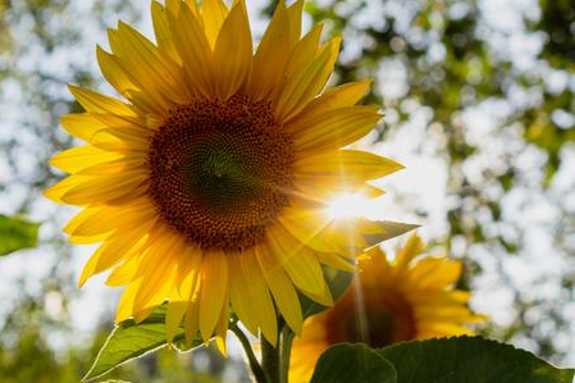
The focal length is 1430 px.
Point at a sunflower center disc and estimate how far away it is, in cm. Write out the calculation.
Position in the image: (220, 172)
Endpoints: (217, 249), (224, 101)
Size in pixels = √((224 − 217)² + (249 − 101)²) = 148 px
True size ≈ 9.3 cm
Depth = focal length × true size ÷ size in pixels = 1430 × 9.3 ÷ 148 = 89.9 cm
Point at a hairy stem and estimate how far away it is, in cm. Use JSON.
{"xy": [251, 358], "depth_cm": 80.1}
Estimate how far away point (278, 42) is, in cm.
82.2
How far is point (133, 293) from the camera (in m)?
0.838
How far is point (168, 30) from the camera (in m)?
0.830
